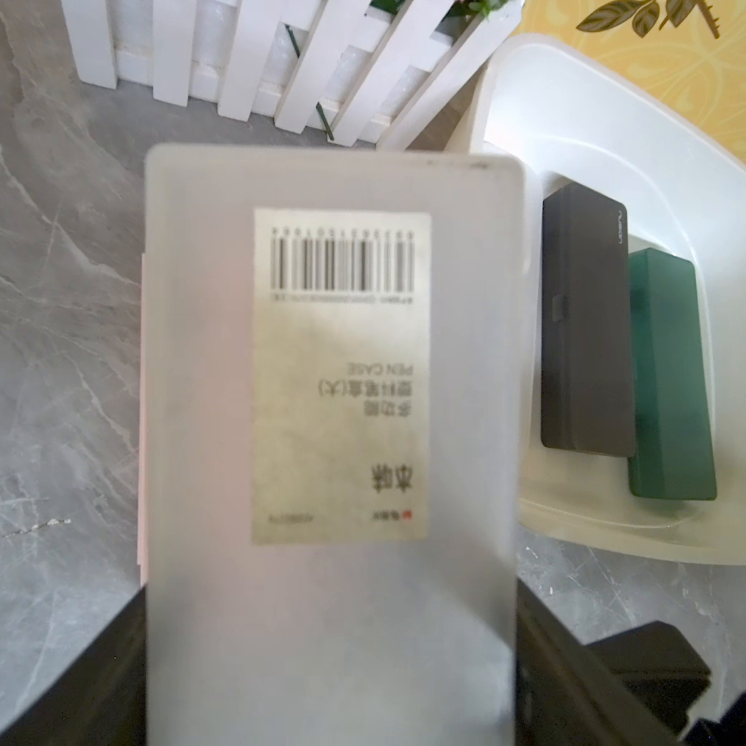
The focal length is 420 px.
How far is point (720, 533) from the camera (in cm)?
32.0
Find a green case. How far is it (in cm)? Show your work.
Location: (670, 467)
Edges: (672, 255), (672, 499)
Apparent size = 499 - 255 = 244 px
Actual size: about 19.3 cm
Depth = focal length * actual size / apparent size = 420 * 19.3 / 244 = 33.2 cm
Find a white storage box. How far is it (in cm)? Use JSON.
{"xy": [558, 112], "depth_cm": 29.7}
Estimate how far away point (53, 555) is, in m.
0.194
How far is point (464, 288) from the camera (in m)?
0.075
